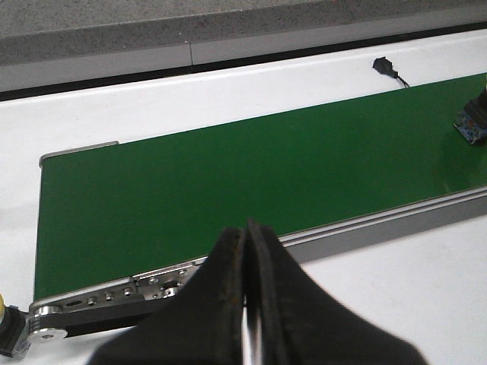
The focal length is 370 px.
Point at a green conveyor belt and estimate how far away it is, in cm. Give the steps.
Position in the image: (135, 207)
Opposite edges: (39, 229), (451, 124)
Apparent size = √((451 - 39)² + (229 - 124)²) = 425 px
True size ≈ 42.8 cm
Depth = focal length × true size / apparent size = 370 × 42.8 / 425 = 37.3 cm
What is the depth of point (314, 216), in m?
0.341
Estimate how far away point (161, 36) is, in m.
0.511
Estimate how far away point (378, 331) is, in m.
0.062
